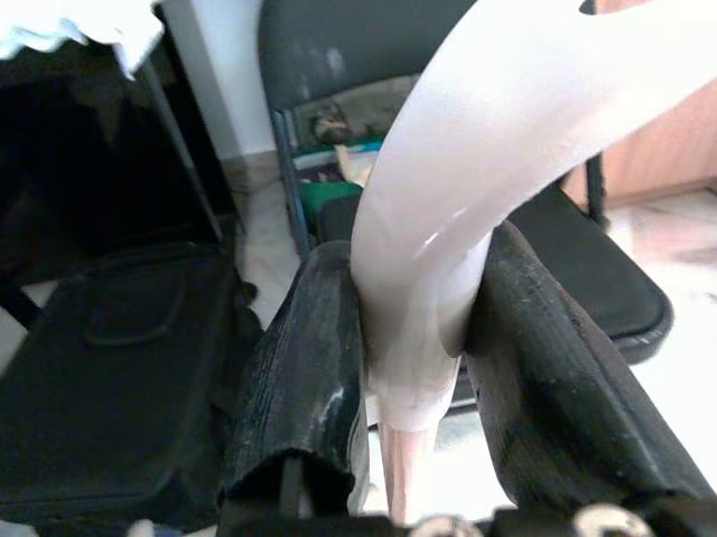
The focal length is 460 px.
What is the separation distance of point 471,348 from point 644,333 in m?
0.50

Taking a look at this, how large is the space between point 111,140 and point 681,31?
0.99 metres

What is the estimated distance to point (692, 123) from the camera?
1.01m

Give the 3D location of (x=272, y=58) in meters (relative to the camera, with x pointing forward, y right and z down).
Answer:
(0.559, -0.109, -0.249)

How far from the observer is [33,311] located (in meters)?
0.89

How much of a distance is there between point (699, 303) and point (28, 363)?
51.79 inches

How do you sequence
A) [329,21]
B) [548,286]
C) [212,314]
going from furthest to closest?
[212,314], [329,21], [548,286]

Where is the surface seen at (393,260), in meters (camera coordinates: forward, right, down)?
(0.063, 0.005, 0.000)

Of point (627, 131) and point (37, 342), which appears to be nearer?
point (627, 131)

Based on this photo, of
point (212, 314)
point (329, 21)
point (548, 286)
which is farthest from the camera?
point (212, 314)

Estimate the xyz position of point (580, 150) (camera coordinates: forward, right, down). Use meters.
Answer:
(0.082, 0.040, -0.020)

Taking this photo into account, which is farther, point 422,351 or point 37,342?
point 37,342

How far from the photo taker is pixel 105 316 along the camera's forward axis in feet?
2.73

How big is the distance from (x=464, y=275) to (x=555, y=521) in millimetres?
41

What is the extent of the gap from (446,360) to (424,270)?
0.03 meters

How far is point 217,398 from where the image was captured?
73.5 centimetres

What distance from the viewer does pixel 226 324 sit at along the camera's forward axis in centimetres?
81.4

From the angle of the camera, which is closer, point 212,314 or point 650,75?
point 650,75

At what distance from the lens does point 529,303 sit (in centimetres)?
6.2

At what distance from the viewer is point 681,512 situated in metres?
0.06

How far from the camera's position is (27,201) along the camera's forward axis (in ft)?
2.94

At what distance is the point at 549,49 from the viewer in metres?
0.07
